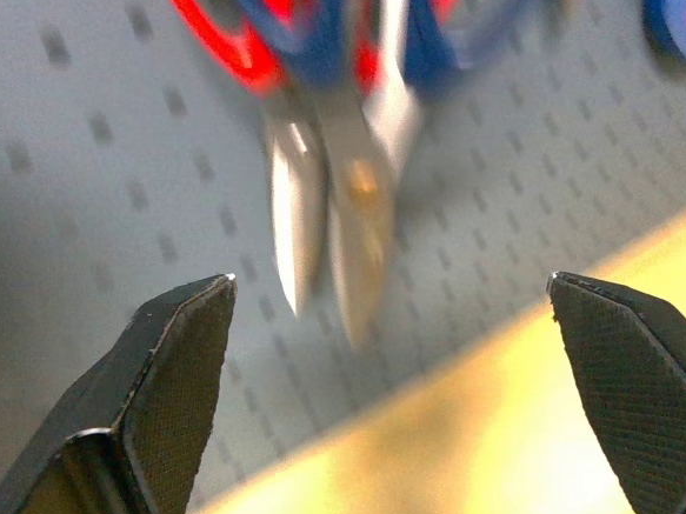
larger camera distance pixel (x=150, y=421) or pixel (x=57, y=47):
Pixel (x=57, y=47)
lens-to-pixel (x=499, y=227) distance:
8.8 inches
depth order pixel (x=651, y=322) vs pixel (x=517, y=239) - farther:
Pixel (x=517, y=239)
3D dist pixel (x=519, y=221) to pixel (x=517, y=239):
0.4 inches
